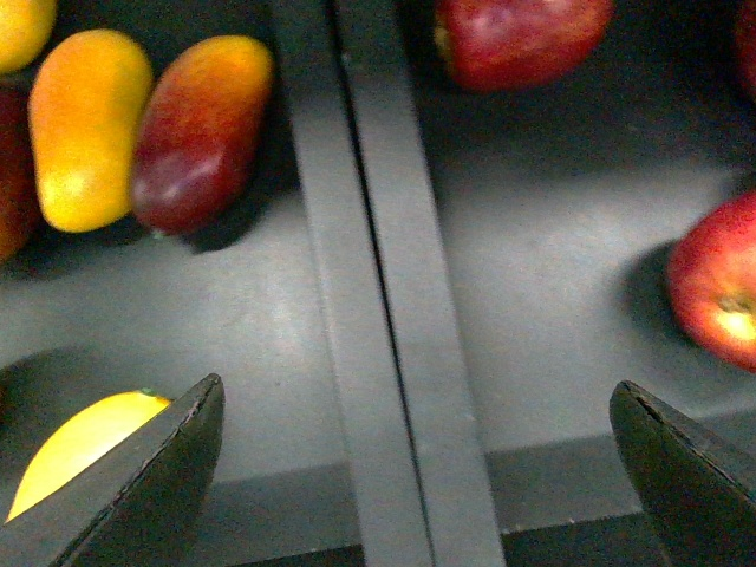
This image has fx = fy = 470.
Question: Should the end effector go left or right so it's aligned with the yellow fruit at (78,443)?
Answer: left

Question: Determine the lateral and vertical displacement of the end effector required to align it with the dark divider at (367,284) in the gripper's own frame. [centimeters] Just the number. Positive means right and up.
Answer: [-1.3, -2.7]

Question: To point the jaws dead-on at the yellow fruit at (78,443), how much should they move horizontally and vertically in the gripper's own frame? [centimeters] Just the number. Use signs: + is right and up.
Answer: [-14.8, -10.1]

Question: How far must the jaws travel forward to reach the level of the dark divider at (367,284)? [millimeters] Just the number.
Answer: 96

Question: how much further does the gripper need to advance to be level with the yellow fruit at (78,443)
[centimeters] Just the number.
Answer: 7.6

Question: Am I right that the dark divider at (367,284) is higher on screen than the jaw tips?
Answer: yes

